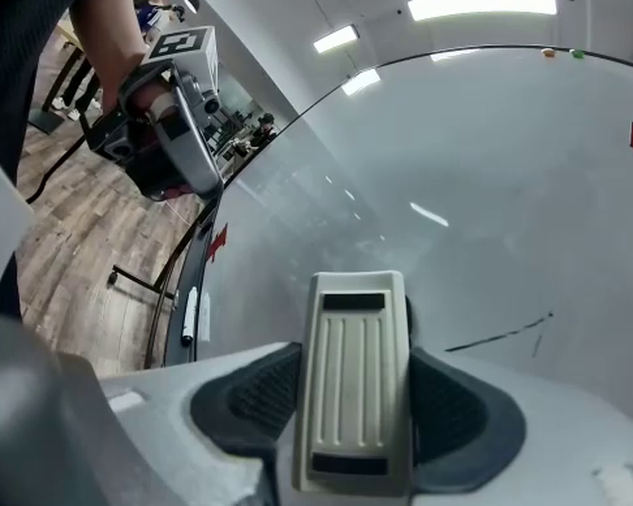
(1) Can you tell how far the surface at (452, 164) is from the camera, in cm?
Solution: 14.3 cm.
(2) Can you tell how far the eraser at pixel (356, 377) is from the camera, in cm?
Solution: 7.7 cm.
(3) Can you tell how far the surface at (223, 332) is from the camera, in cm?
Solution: 24.4 cm.
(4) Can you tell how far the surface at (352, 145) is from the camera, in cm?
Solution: 28.7 cm.
